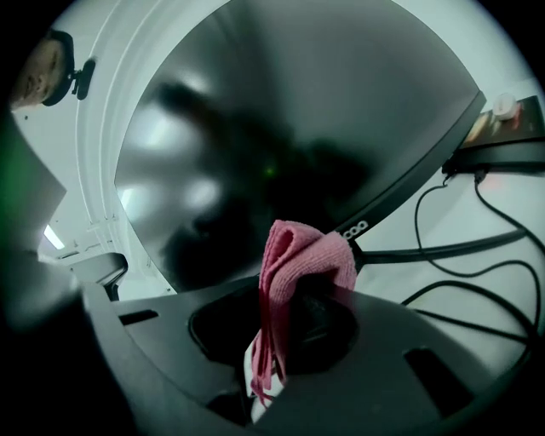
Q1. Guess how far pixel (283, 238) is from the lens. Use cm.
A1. 8.2 centimeters

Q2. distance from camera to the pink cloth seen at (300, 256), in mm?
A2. 78 millimeters

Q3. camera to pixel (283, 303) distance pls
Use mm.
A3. 77 millimeters

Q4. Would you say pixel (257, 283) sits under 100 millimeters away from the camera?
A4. yes

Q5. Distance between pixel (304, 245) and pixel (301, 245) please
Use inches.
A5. 0.1 inches

